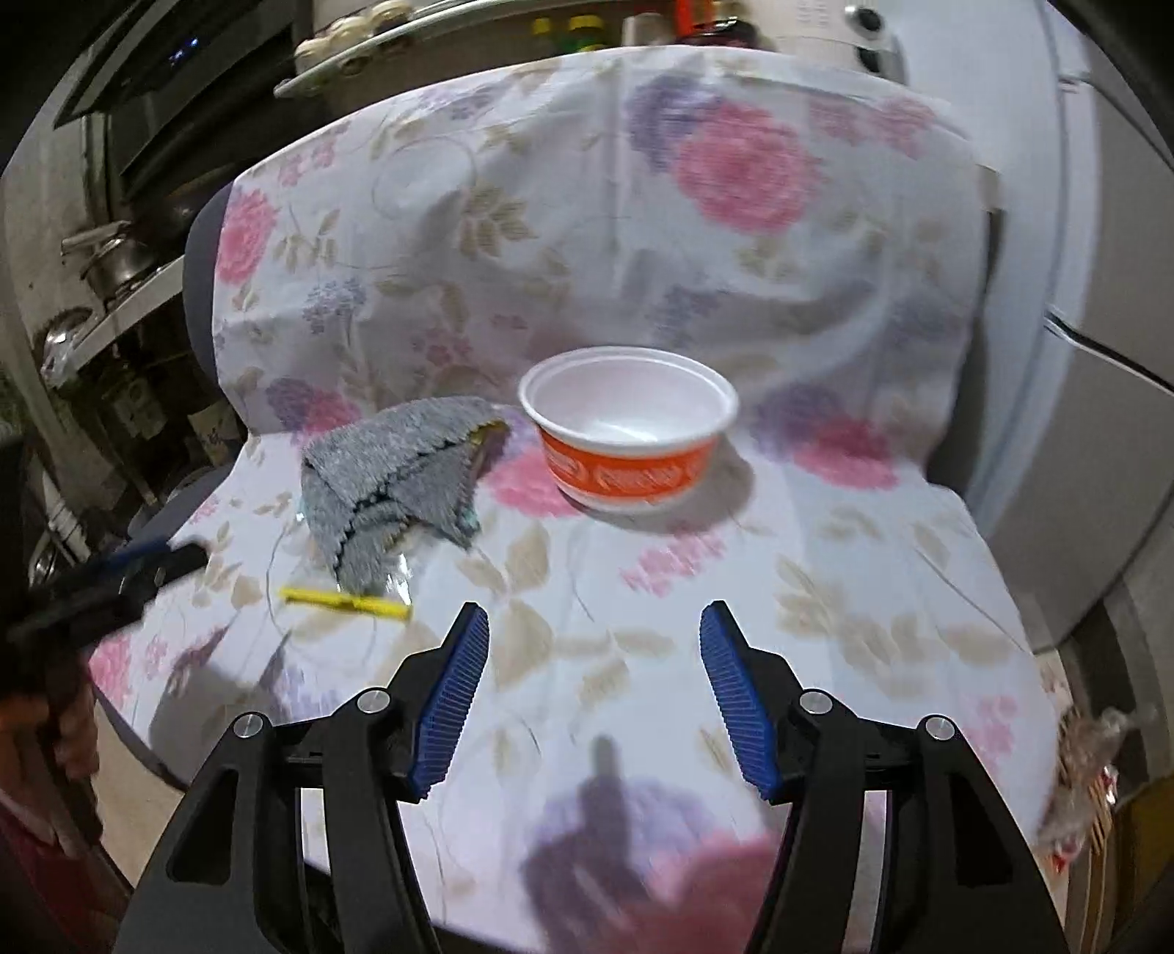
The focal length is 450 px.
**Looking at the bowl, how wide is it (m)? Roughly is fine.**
Approx. 0.11 m.

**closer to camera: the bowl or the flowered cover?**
The flowered cover.

